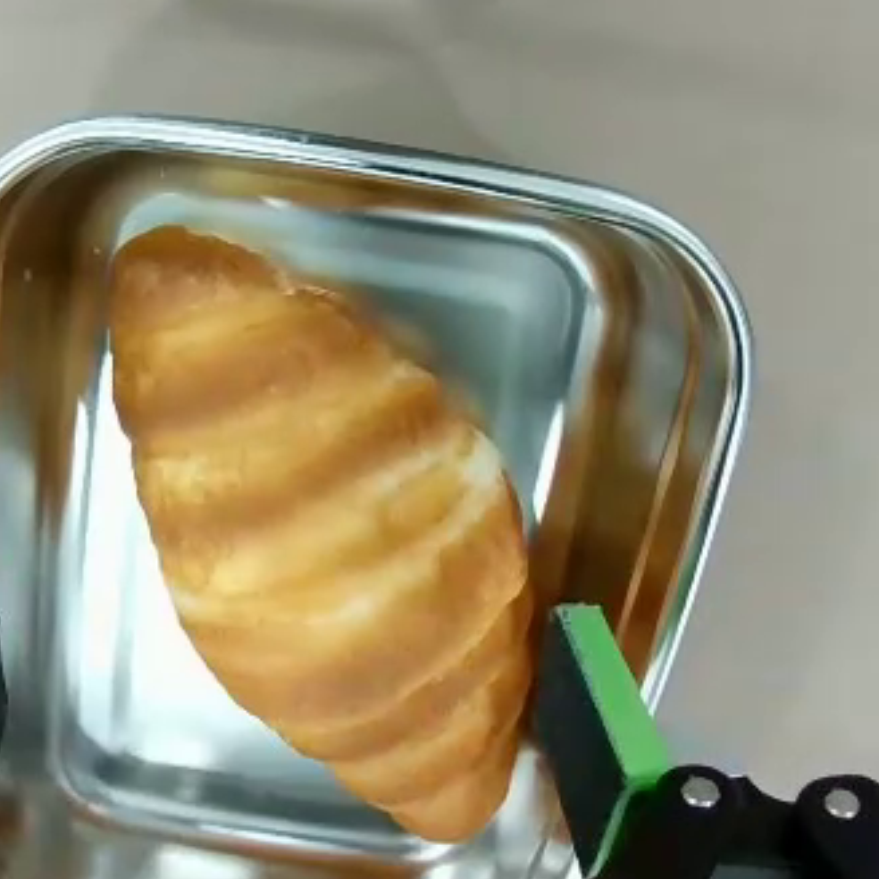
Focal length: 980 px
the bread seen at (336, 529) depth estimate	6.2 inches
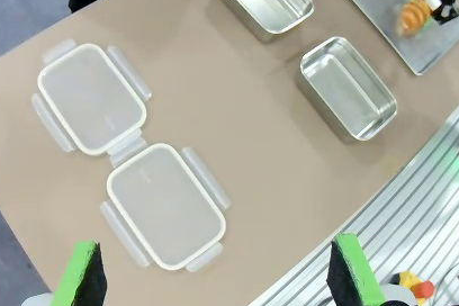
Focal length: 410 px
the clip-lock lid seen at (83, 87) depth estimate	26.3 inches
